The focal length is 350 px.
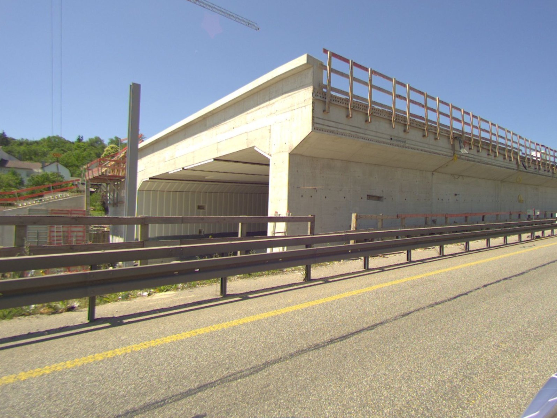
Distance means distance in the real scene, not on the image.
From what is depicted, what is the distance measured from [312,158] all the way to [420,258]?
200 inches

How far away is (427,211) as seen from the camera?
17.9 meters

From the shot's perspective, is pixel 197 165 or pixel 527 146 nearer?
pixel 197 165

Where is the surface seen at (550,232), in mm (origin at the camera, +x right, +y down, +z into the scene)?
(16720, 1368, 20878)

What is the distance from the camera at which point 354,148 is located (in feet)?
43.2

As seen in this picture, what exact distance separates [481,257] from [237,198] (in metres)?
22.4

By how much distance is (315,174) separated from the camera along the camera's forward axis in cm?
1282

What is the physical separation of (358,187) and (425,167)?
532 cm

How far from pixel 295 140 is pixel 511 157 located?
1866 centimetres

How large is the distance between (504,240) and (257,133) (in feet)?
40.2

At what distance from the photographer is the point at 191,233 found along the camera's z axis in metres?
27.7

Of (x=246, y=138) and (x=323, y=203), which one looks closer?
(x=323, y=203)

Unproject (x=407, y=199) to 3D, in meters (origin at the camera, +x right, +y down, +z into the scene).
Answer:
(6.29, -0.44, 16.69)

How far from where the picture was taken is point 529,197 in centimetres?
2843

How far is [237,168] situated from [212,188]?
9518 mm

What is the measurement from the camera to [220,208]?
29.4m

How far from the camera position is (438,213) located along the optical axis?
61.3 feet

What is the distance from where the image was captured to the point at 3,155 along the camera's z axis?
78.6 meters

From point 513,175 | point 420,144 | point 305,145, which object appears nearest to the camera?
point 305,145

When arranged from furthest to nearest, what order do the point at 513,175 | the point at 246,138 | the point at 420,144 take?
the point at 513,175 > the point at 420,144 > the point at 246,138

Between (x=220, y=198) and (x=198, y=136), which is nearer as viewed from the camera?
(x=198, y=136)

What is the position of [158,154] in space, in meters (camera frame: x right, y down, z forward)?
(-7.53, -3.30, 21.89)

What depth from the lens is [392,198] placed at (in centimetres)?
1595
